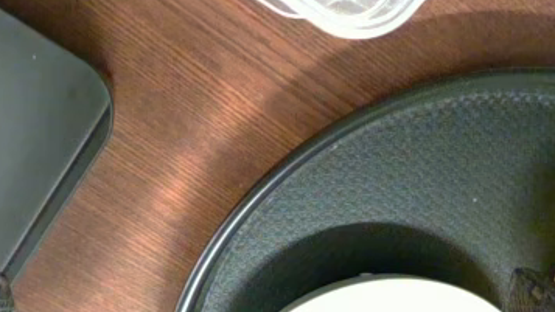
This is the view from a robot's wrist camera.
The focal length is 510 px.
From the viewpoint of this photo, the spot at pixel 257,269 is 27.7 centimetres away.
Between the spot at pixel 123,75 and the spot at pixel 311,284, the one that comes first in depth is the spot at pixel 123,75.
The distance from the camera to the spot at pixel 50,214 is 25.7 centimetres.
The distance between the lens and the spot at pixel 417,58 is 25.8 centimetres.
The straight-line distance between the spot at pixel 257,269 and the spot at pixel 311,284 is 3.2 centimetres.
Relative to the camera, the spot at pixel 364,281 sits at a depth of 26.9 centimetres.
